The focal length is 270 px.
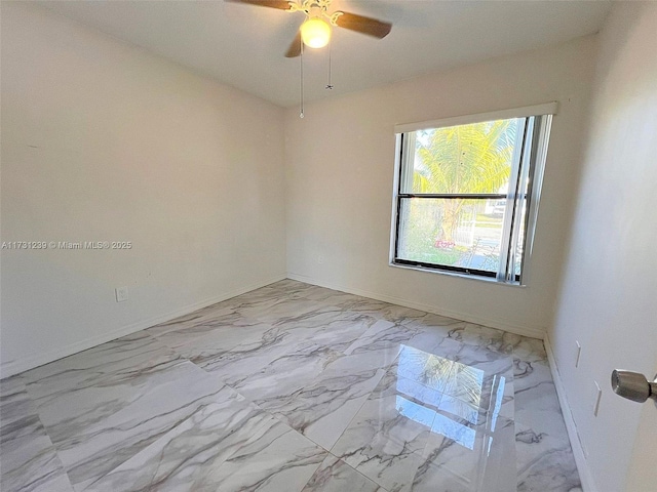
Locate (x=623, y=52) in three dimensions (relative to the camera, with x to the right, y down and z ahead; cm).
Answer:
(156, -102, 143)

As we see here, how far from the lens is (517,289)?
2486mm

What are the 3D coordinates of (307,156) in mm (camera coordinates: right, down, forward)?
(-283, -1209, 3643)

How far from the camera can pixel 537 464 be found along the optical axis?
4.24 feet

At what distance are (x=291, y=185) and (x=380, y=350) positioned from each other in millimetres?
2568

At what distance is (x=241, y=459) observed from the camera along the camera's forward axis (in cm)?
129

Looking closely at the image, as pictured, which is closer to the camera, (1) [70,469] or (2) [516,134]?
(1) [70,469]

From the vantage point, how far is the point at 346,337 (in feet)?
8.03

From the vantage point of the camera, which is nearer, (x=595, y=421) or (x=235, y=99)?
(x=595, y=421)

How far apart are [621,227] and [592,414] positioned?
855 millimetres

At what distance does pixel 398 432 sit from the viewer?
146 centimetres

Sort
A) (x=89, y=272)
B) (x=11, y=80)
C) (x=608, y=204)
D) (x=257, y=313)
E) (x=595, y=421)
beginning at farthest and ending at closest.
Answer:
(x=257, y=313)
(x=89, y=272)
(x=11, y=80)
(x=608, y=204)
(x=595, y=421)

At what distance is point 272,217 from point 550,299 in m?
3.20

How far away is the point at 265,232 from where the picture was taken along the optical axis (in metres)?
3.73

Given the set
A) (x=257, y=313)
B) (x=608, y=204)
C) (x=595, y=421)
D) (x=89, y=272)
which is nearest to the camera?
(x=595, y=421)

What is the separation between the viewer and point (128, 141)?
229cm

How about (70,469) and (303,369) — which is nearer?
(70,469)

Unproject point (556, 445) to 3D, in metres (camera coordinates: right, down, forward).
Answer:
(1.18, 1.03, 1.39)

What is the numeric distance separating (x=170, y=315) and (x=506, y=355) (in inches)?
122

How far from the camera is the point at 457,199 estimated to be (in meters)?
2.73

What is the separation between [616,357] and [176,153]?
3325 millimetres

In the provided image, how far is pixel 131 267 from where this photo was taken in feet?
7.95

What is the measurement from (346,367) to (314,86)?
288 centimetres
